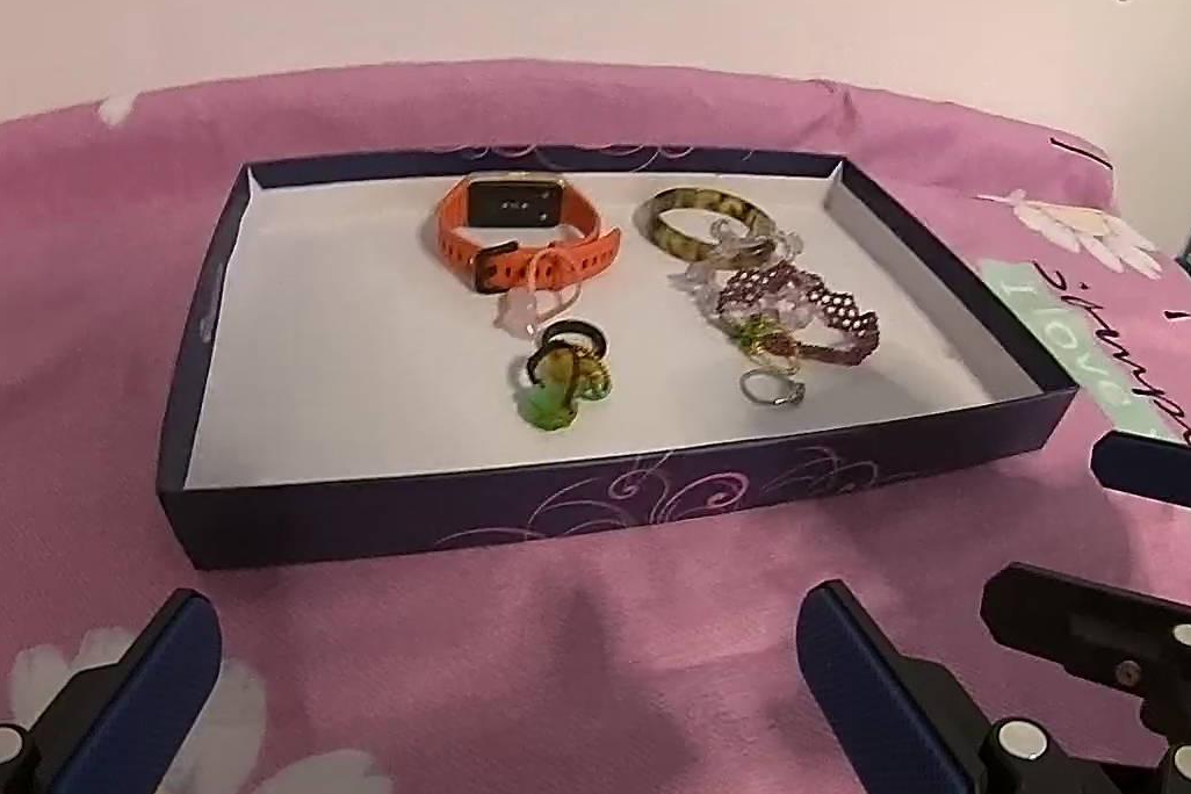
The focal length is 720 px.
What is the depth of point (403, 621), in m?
0.17
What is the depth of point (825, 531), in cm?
19.6
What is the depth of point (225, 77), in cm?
35.1
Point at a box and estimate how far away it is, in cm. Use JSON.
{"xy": [340, 413], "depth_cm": 22.3}
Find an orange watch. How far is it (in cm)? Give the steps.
Position in the image: (509, 199)
Opposite edges: (437, 233), (620, 233)
Apparent size = 620 - 437 = 183 px
Real size ≈ 7.3 cm
Distance = focal length × real size / apparent size = 720 × 7.3 / 183 = 28.7 cm
